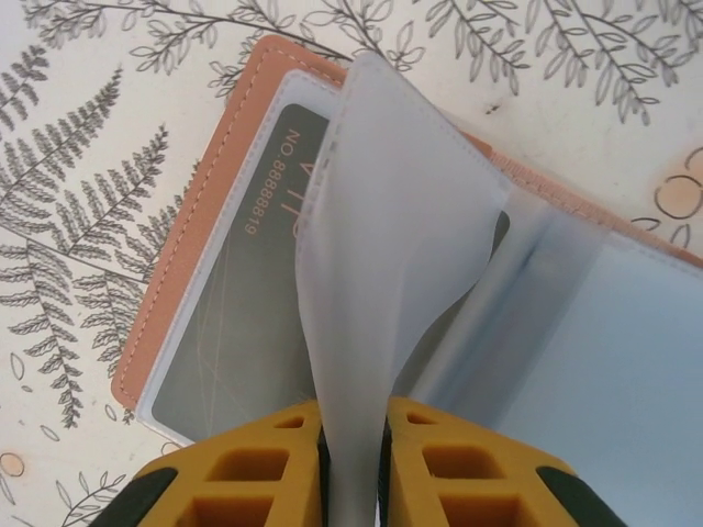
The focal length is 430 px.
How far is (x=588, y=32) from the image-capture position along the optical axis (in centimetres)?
9.0

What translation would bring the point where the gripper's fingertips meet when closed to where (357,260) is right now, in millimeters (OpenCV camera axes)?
(0, -35, 0)

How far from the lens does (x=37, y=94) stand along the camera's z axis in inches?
4.43

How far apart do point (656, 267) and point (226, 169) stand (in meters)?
0.09

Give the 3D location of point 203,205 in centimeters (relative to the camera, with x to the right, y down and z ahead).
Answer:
(-3.7, -1.4, 10.6)

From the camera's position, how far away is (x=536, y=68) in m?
0.09

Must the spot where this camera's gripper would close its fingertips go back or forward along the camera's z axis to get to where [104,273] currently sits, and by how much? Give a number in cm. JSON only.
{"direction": "forward", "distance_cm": 2.4}

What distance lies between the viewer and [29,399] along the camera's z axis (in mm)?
129

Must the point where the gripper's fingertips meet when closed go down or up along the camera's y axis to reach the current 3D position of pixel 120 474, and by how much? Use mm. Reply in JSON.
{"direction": "down", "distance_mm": 29}

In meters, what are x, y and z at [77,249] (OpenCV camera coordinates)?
(-0.076, -0.004, 0.118)

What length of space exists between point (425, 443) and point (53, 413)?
0.12 meters

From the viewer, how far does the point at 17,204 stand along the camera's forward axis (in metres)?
0.12

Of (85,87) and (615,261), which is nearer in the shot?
(615,261)

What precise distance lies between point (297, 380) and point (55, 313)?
7.6 cm

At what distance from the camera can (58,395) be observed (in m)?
0.13

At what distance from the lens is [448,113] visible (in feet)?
0.32

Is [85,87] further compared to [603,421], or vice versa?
[85,87]

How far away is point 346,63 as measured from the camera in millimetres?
99

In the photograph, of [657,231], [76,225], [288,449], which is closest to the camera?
[288,449]

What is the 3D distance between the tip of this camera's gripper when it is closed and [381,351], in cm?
1.6

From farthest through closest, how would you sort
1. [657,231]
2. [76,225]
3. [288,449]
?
1. [76,225]
2. [657,231]
3. [288,449]

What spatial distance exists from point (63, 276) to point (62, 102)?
0.153 feet

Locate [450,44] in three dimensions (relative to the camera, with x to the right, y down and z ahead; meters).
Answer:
(0.022, -0.048, 0.095)

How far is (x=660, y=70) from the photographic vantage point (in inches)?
3.51

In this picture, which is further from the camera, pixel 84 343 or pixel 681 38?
pixel 84 343

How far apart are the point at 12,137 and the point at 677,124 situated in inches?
6.39

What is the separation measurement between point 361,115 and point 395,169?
1.4 centimetres
